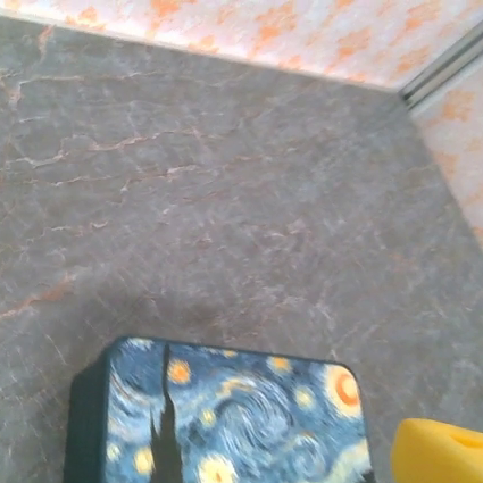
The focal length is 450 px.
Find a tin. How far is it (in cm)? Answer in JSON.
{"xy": [280, 414], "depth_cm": 25.4}
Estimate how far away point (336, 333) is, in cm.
41.1
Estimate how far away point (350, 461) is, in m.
0.264
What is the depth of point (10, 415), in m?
0.257
